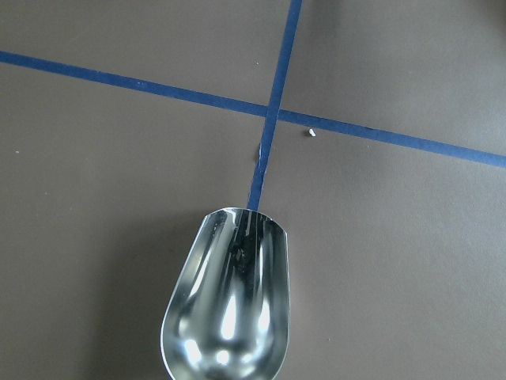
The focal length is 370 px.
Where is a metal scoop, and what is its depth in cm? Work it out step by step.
Location: (227, 318)
Endpoints: (172, 294), (288, 294)
Span in pixels = 288 - 172 = 116 px
Physical span ≈ 9.4 cm
Distance from the camera = focal length * physical span / span in pixels = 370 * 9.4 / 116 = 30.0 cm
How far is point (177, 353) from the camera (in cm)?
28.2
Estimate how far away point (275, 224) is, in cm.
31.7
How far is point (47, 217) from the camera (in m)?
0.32
